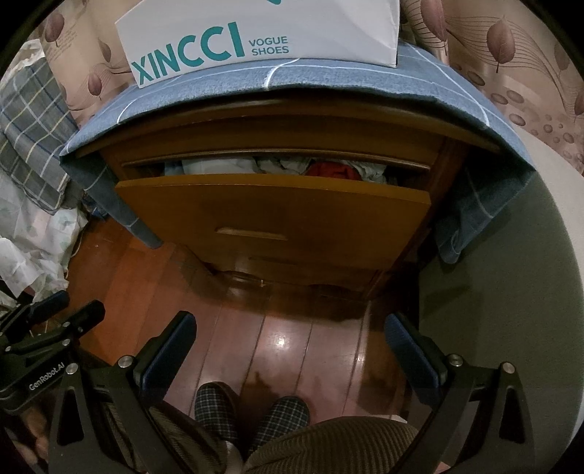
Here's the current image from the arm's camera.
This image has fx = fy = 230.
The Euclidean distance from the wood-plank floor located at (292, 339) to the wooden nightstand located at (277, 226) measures 34 centimeters.
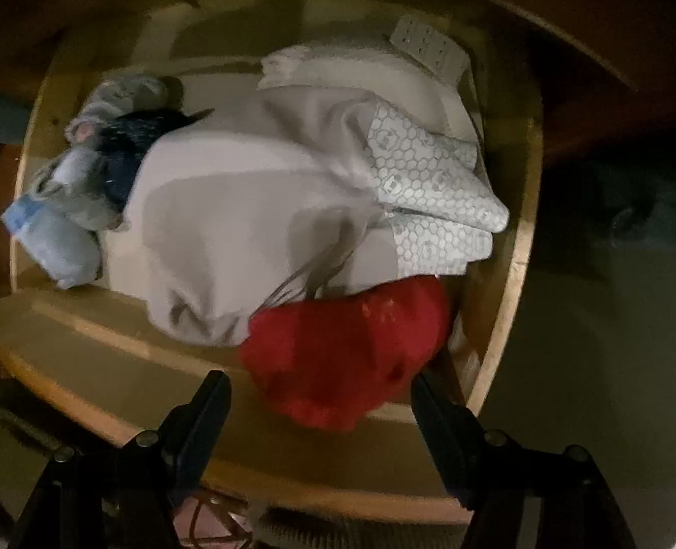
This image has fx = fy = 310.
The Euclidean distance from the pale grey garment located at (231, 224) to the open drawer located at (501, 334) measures 14 centimeters.
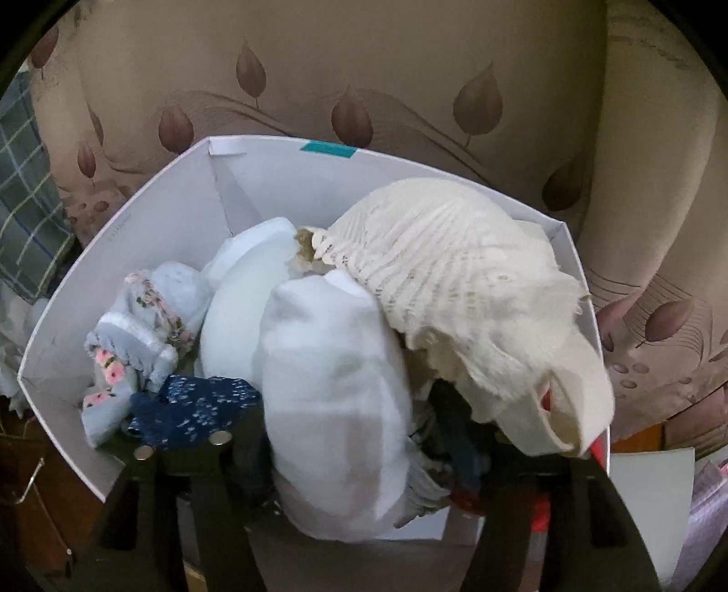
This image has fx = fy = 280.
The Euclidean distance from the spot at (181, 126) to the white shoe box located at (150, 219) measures 30 centimeters.
